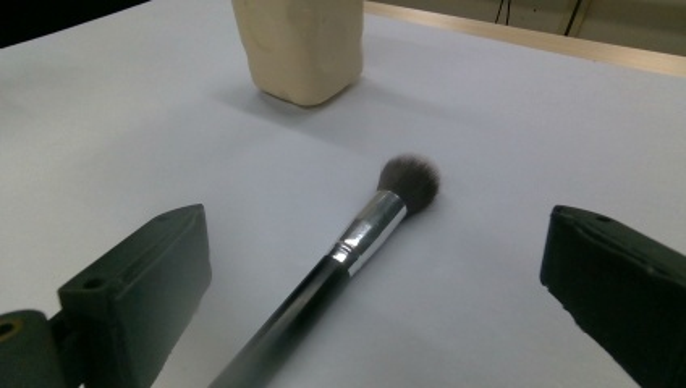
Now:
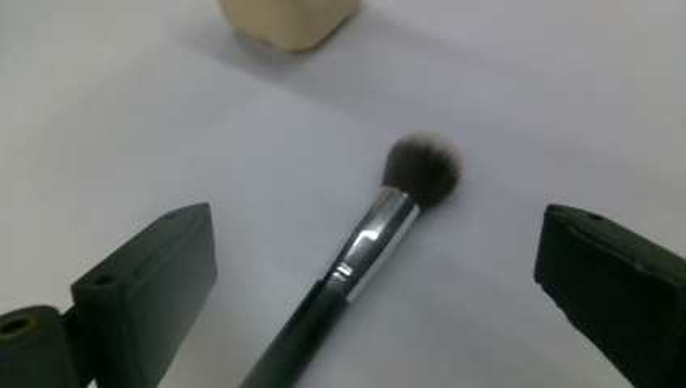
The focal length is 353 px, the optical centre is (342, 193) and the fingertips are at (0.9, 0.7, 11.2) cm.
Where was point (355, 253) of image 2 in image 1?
[354, 237]
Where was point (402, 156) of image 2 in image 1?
[393, 167]
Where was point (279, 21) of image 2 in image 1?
[297, 80]
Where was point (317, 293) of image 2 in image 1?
[320, 268]
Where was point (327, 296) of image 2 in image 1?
[329, 269]
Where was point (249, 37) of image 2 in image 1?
[271, 96]
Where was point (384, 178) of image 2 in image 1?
[378, 185]
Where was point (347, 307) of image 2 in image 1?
[347, 283]
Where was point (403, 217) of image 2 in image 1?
[393, 214]
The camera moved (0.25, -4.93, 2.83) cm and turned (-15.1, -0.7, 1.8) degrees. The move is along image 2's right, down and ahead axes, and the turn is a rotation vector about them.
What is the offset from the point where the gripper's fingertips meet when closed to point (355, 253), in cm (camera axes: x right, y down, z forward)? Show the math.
In image 1: (354, 237)
Lens distortion: small
Without the rotation = (354, 237) rotated by (15.1, 0.7, -1.8) degrees = (358, 143)
Disparity in y = 143 - 253 = -110 px
Pixels from centre = 143 - 193 = -50 px
Depth = (focal length · move down - pixels from centre · move ahead) / disparity = (353 · (-4.93) - (-50) · 2.83) / (-110) = (-1740.29 - (-141.5)) / (-110) = -1598.79 / (-110) = 14.5 cm
Right of the camera = (x - centre x) · depth / focal length = (355 - 342) · 14.5 / 353 = 0.5 cm
Down from the camera = (y - centre y) · depth / focal length = (253 - 193) · 14.5 / 353 = 2.5 cm
From the fingertips = (right, down, depth) - fingertips = (0.5, 2.5, 14.5) - (0.9, 0.7, 11.2) = (-0.4, 1.8, 3.3) cm
Between the fingers? no
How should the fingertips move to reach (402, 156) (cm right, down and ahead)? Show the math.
In image 1: (393, 167)
Lens distortion: small
Without the rotation = (393, 167) rotated by (15.1, 0.7, -1.8) degrees = (398, 67)
Disparity in y = 67 - 156 = -89 px
Pixels from centre = 67 - 193 = -126 px
Depth = (focal length · move down - pixels from centre · move ahead) / disparity = (353 · (-4.93) - (-126) · 2.83) / (-89) = (-1740.29 - (-356.58)) / (-89) = -1383.71 / (-89) = 15.5 cm
Right of the camera = (x - centre x) · depth / focal length = (402 - 342) · 15.5 / 353 = 2.6 cm
Down from the camera = (y - centre y) · depth / focal length = (156 - 193) · 15.5 / 353 = -1.6 cm
From the fingertips = (right, down, depth) - fingertips = (2.6, -1.6, 15.5) - (0.9, 0.7, 11.2) = (1.7, -2.3, 4.3) cm
Between the fingers? no
